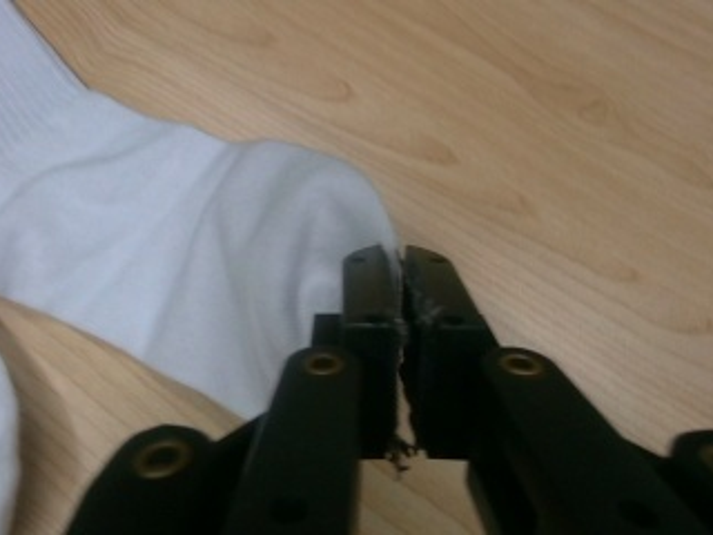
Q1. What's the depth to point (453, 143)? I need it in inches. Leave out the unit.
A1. 7.8

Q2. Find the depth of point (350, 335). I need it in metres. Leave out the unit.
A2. 0.077

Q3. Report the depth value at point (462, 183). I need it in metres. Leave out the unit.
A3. 0.194

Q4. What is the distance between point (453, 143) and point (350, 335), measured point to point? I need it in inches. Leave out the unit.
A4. 5.6

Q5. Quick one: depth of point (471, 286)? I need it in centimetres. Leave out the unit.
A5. 18.2

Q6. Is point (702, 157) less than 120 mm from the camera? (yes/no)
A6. No

